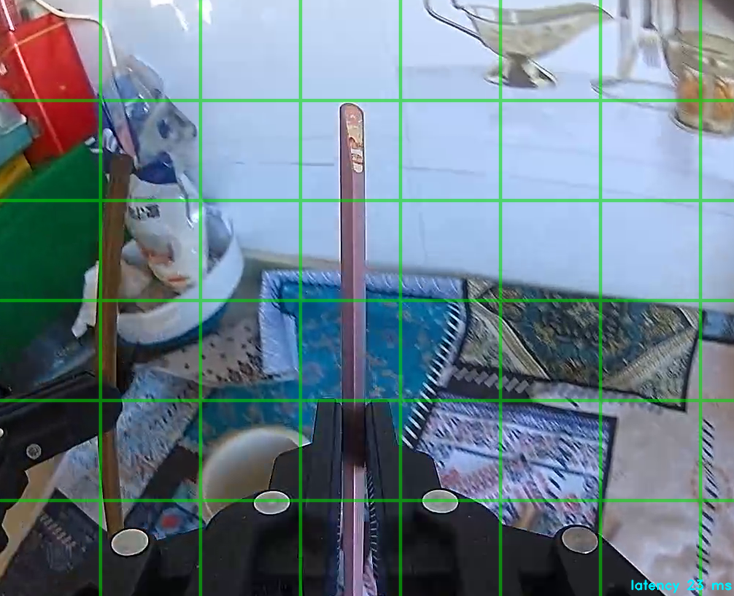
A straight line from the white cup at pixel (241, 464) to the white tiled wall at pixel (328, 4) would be 36.4 cm long.
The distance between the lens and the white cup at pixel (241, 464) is 30.6 cm.
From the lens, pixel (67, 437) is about 11.2 cm away.
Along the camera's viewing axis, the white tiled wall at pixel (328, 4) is 30.6 cm out.
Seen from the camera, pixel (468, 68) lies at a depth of 30.3 cm.
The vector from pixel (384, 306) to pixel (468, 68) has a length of 27.7 cm.
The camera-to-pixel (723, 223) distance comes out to 27.9 cm.
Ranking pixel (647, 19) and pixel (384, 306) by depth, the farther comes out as pixel (384, 306).
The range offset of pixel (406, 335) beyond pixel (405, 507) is 40.2 cm.
